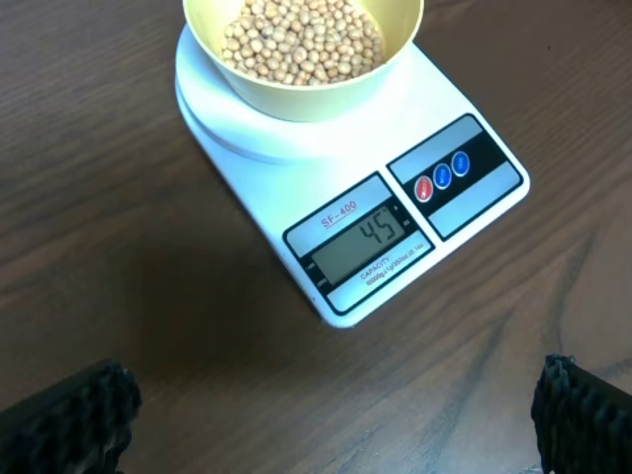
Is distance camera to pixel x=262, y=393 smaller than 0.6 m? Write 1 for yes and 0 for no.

1

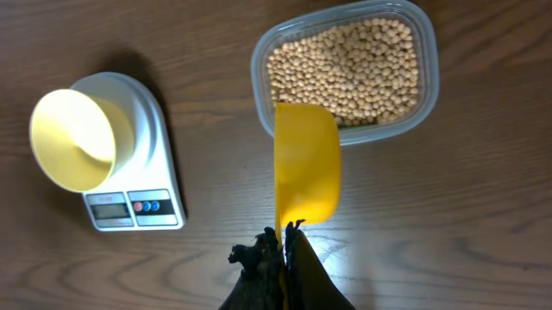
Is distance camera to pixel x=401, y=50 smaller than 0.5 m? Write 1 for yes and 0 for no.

1

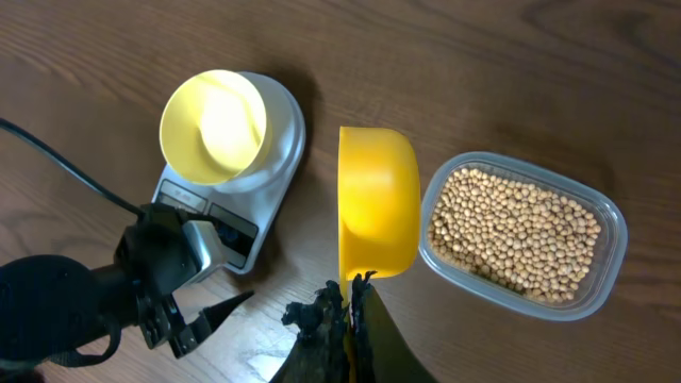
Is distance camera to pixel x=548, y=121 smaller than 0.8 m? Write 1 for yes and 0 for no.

1

